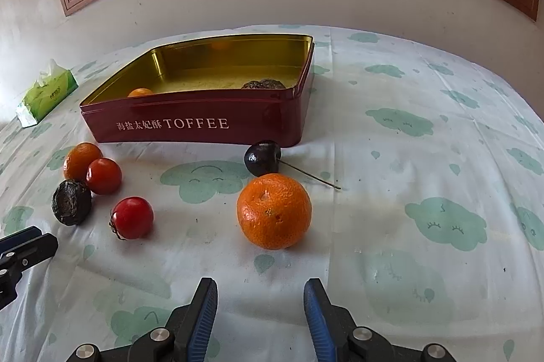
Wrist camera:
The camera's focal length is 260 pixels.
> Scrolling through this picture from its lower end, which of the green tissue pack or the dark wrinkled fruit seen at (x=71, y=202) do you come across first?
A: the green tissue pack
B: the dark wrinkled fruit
B
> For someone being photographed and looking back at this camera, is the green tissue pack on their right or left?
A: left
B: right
B
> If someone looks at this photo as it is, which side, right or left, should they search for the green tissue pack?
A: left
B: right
A
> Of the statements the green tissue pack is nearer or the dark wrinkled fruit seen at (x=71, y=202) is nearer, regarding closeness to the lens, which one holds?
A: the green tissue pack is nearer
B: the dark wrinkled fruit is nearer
B
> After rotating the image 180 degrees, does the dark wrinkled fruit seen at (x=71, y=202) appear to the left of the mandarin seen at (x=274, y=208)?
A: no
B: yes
A
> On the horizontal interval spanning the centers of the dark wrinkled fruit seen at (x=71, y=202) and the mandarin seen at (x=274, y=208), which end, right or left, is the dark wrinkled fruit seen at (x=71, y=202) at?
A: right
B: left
B
